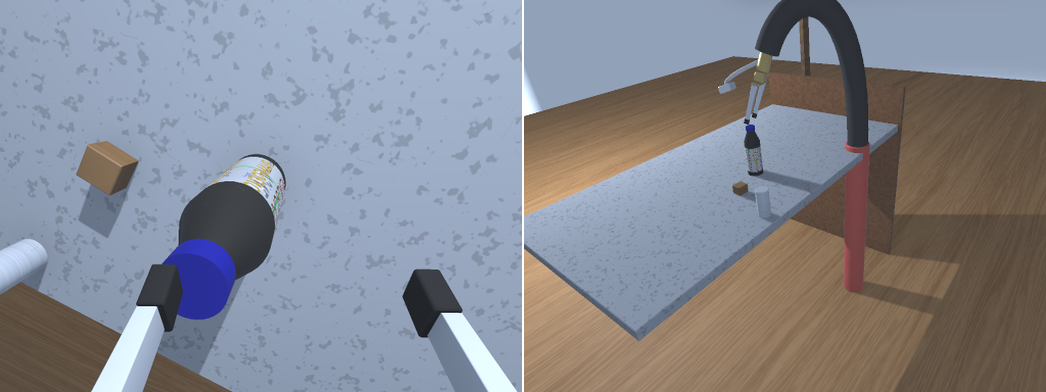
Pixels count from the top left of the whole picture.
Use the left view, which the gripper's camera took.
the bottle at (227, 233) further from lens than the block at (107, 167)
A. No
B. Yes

A

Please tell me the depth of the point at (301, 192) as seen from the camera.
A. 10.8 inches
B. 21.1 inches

A

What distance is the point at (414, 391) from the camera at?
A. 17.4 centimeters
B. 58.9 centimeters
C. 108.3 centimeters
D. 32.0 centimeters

D

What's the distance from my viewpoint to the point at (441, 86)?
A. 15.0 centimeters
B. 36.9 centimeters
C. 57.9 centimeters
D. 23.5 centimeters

D

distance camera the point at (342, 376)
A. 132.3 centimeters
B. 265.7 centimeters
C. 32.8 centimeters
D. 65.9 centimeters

C

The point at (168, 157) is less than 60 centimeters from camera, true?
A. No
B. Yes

B

